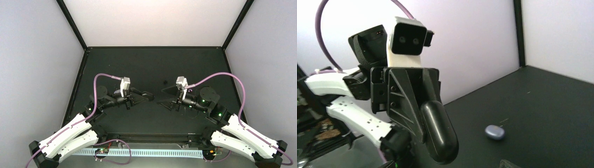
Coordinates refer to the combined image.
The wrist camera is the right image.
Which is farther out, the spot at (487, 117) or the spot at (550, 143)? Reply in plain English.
Of the spot at (487, 117) and the spot at (550, 143), the one sitting further away is the spot at (487, 117).

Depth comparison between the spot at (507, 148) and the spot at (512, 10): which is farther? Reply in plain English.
Given the spot at (507, 148) and the spot at (512, 10), the farther one from the lens is the spot at (512, 10).

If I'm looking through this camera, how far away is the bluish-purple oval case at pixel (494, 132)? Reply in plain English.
The camera is separated from the bluish-purple oval case at pixel (494, 132) by 49.3 centimeters.

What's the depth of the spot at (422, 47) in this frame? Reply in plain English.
The camera is separated from the spot at (422, 47) by 20.3 centimeters.

